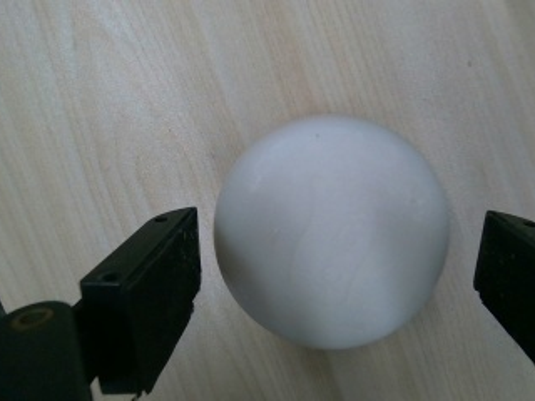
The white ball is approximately 6.4 cm in width.
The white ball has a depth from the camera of 9.6 cm.
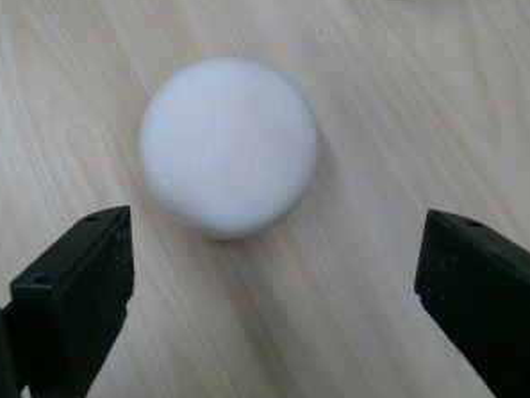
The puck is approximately 6.4 cm in width.
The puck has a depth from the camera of 13.3 cm.
